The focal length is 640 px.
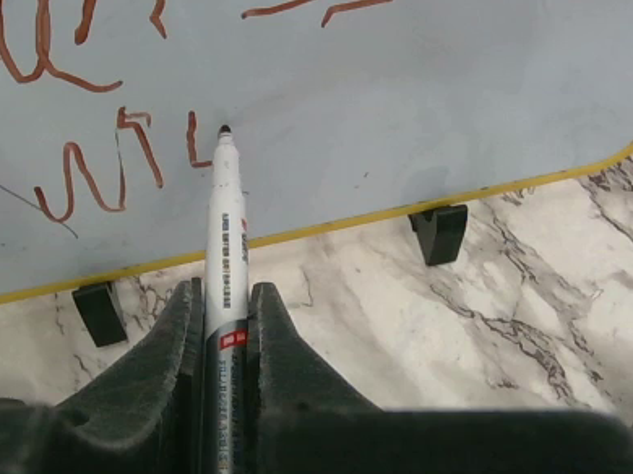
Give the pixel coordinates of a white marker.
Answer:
(224, 228)

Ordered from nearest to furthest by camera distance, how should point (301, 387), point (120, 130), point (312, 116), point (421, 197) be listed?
1. point (301, 387)
2. point (120, 130)
3. point (312, 116)
4. point (421, 197)

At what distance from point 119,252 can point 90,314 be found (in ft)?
0.101

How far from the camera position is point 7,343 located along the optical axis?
24.9cm

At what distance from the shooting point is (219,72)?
0.563ft

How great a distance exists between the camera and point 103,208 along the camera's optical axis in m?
0.202

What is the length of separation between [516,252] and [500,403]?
6.4 cm

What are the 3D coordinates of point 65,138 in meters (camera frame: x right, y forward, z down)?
(-0.071, 0.174, -0.028)

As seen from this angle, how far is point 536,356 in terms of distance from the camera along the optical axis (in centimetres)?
26.5

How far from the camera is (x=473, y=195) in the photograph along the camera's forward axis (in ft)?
0.832

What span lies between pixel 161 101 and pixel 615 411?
210mm

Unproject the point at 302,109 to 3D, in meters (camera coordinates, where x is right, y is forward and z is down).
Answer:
(-0.004, 0.194, -0.039)

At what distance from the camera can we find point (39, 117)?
0.542ft

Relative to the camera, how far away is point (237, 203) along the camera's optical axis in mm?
162

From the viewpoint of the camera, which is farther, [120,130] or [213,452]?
[120,130]

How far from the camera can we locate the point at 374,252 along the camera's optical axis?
275 millimetres

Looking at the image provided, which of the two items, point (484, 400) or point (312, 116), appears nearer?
point (312, 116)

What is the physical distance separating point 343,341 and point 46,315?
122 mm
